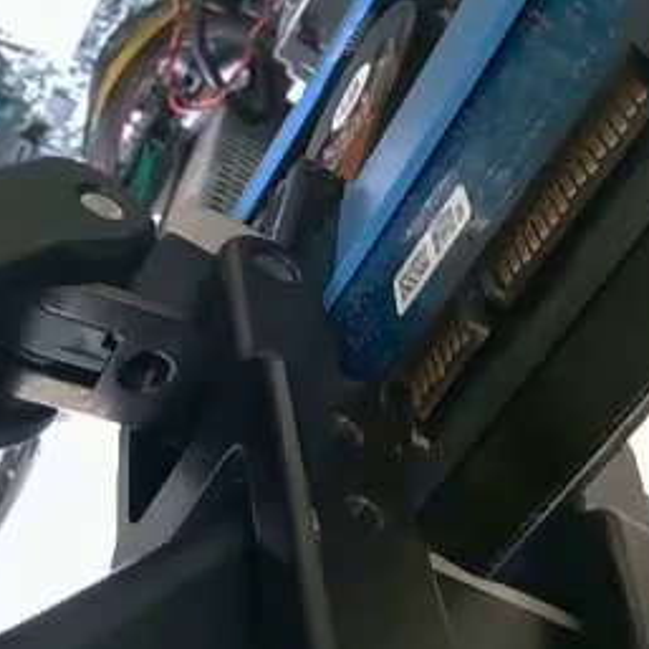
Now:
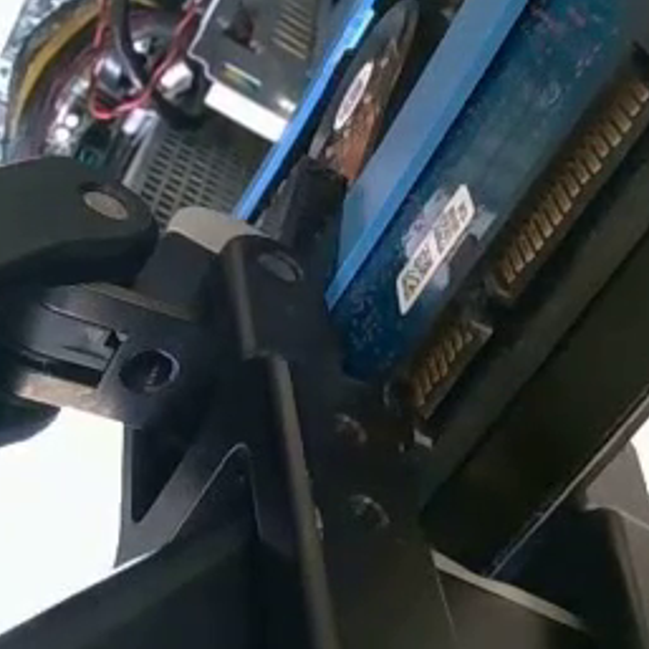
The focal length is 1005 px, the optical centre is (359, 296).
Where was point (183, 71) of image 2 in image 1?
[238, 71]
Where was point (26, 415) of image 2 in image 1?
on the gripper
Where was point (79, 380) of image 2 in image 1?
on the gripper
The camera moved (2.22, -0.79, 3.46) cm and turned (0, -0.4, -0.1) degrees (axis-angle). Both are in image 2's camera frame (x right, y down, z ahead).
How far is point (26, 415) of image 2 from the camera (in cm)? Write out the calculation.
Match in image 1: it moves with the camera, so can't triangulate
Depth ≈ 10.5 cm
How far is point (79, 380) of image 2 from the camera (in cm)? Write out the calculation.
Match in image 1: it moves with the camera, so can't triangulate
Depth ≈ 10.6 cm
